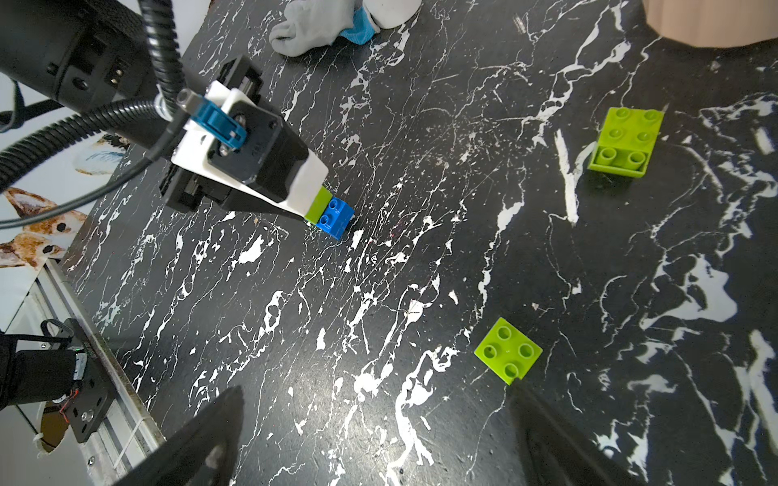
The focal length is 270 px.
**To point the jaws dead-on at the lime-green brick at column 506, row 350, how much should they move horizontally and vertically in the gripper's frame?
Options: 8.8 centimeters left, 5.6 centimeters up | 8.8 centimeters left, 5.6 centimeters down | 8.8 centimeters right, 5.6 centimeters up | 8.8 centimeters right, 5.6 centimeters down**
8.8 centimeters right, 5.6 centimeters down

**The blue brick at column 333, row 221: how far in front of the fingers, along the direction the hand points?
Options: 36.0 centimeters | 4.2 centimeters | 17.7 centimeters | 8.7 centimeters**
17.7 centimeters

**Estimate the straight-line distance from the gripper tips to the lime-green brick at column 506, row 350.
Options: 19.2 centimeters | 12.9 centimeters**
12.9 centimeters

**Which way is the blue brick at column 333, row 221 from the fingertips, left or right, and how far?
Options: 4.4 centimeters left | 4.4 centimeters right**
4.4 centimeters left

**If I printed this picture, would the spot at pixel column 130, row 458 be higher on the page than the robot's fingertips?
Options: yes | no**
no

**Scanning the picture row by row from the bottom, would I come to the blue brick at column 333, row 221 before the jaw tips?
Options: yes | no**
no

